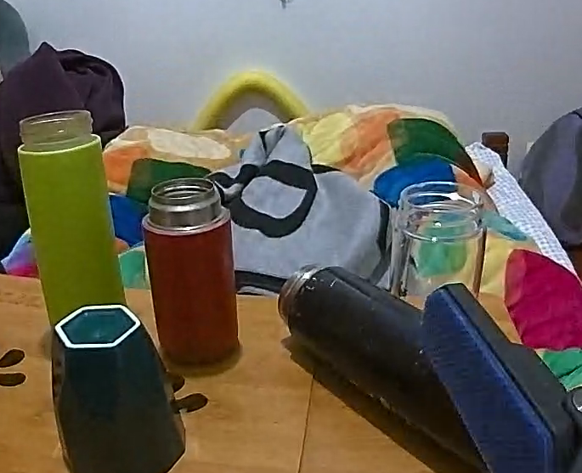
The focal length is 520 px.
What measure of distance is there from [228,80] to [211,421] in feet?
5.499

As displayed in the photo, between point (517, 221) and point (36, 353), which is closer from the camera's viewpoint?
point (36, 353)

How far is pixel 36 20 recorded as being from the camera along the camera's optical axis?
5.748ft

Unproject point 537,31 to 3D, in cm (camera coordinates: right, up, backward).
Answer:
(93.9, 69.4, -168.2)

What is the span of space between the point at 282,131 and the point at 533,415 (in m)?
0.761

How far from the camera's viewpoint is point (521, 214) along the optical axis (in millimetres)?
954

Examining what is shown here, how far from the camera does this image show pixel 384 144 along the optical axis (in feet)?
3.293

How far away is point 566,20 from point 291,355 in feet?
6.048

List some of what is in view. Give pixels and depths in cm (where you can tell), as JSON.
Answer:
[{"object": "grey bag", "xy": [296, 206], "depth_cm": 68.5}, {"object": "clear jar", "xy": [434, 237]}, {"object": "black flask", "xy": [367, 342], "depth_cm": 31.8}]

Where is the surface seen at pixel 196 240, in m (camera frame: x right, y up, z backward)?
(-0.060, -0.003, -0.336)

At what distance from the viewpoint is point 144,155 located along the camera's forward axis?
98.7 cm

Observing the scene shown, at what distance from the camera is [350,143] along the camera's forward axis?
1.043 meters

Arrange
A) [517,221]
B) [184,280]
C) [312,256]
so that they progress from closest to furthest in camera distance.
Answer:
1. [184,280]
2. [312,256]
3. [517,221]

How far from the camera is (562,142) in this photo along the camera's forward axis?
165.7cm

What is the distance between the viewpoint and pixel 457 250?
341 mm

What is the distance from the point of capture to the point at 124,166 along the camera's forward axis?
0.952 m

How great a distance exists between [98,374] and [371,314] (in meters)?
0.169

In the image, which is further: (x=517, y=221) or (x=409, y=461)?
(x=517, y=221)
